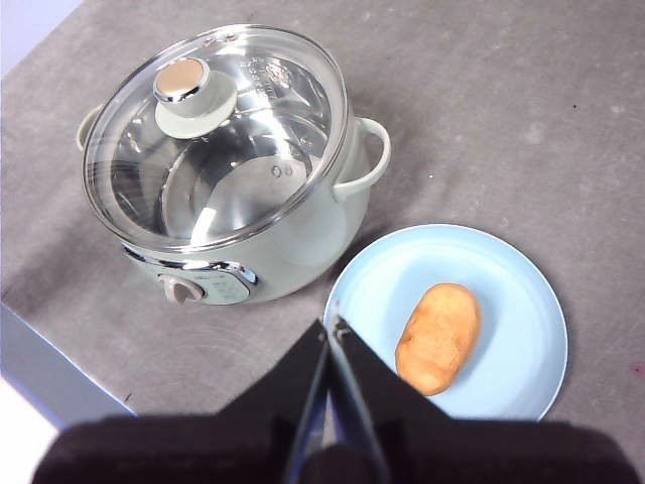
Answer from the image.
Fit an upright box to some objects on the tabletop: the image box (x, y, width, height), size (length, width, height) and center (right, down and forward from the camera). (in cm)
- white electric cooking pot: [77, 25, 313, 280]; [23.0, 22.9, 17.2]; [-7.8, -6.8, 42.9] cm

